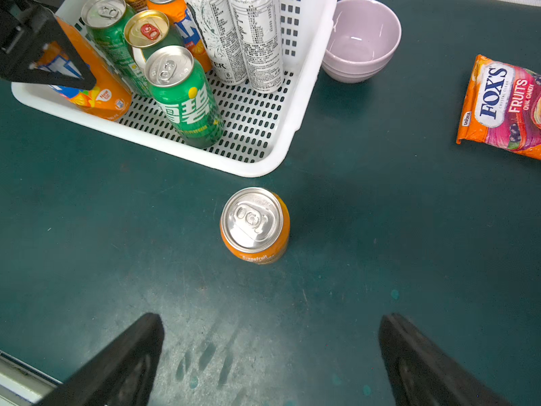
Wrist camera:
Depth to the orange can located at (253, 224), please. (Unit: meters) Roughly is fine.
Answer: About 0.20m
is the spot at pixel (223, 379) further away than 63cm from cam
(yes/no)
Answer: No
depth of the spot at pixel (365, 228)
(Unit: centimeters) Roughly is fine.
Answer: About 31cm
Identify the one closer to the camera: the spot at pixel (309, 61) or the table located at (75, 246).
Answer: The spot at pixel (309, 61)
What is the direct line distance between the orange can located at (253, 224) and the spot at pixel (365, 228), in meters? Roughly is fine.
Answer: About 0.18m
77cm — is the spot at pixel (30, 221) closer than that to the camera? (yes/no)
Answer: Yes
